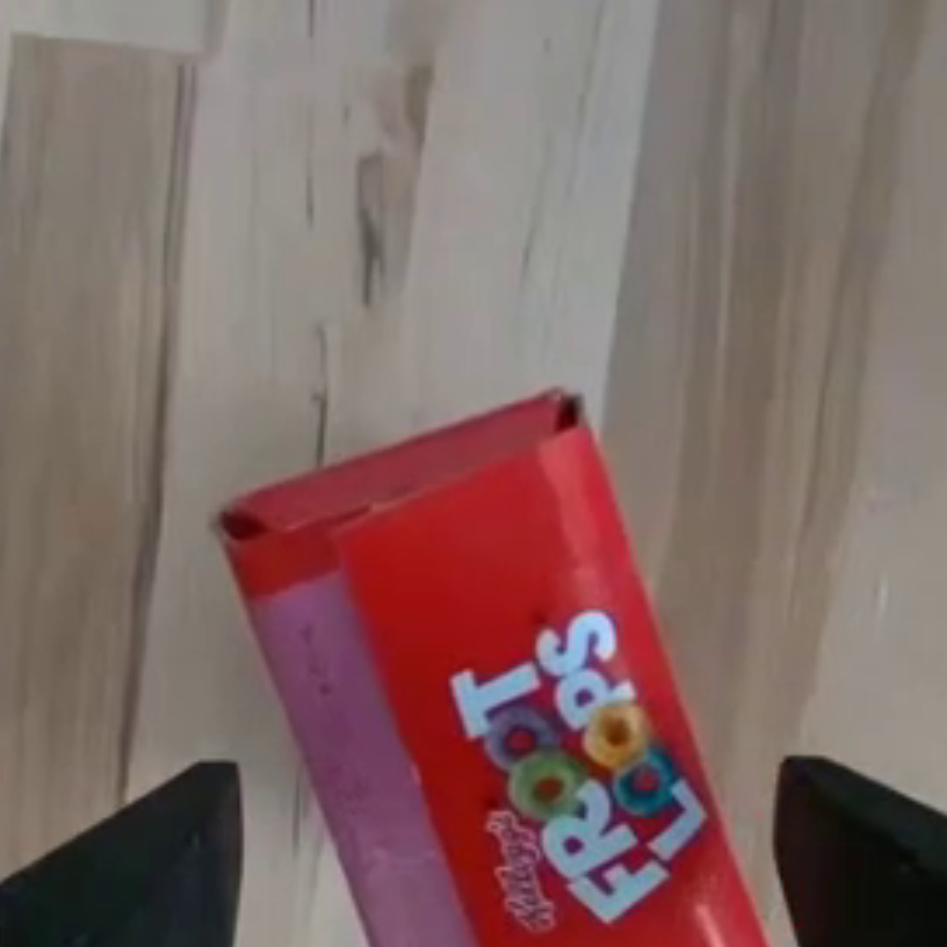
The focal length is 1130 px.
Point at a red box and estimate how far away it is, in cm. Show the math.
Location: (443, 590)
Edges: (336, 836), (685, 716)
Apparent size = √((685 − 336)² + (836 − 716)²) = 369 px
True size ≈ 3.7 cm
Depth = focal length × true size / apparent size = 1130 × 3.7 / 369 = 11.3 cm
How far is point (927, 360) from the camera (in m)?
0.23
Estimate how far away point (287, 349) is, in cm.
23.7
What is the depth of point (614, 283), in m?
0.23
